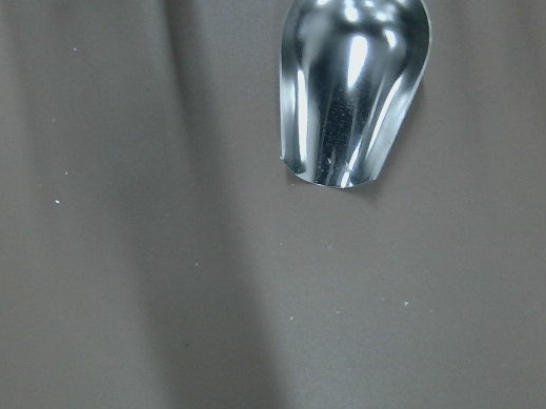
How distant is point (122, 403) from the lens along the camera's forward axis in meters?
0.380

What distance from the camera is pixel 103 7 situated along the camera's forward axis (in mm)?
367

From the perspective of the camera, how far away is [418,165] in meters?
0.360

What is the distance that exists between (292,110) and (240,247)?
0.110m

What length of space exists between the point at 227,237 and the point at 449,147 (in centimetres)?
17.6

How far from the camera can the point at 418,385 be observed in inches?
14.47

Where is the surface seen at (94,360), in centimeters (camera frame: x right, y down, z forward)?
(-14.1, 12.3, 37.9)

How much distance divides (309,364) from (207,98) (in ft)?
0.708

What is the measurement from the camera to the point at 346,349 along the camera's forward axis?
1.211 feet

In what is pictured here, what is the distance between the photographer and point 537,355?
0.362 metres

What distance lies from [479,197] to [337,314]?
135 mm

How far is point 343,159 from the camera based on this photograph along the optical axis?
0.346 metres

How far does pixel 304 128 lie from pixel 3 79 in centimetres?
24.0

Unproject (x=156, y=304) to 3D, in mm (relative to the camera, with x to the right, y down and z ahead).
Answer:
(-91, 77, 375)

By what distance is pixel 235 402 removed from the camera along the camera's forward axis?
37.5cm

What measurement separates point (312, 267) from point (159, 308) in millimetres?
123

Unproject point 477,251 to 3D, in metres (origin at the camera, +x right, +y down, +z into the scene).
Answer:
(0.149, 0.034, 0.361)

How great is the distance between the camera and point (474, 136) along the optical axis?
35.7cm

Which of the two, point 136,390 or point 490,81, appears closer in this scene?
point 490,81
